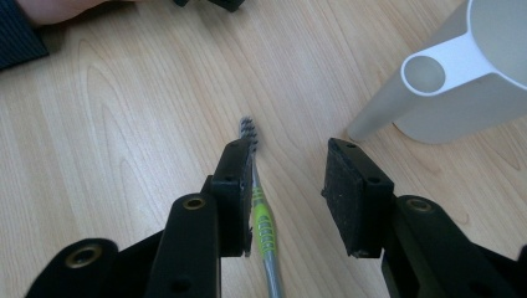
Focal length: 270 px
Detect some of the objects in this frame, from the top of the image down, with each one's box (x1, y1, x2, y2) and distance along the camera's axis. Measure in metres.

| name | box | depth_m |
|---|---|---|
| white plastic cup | [348, 0, 527, 144] | 0.125 |
| green and gray toothbrush | [240, 117, 282, 298] | 0.192 |

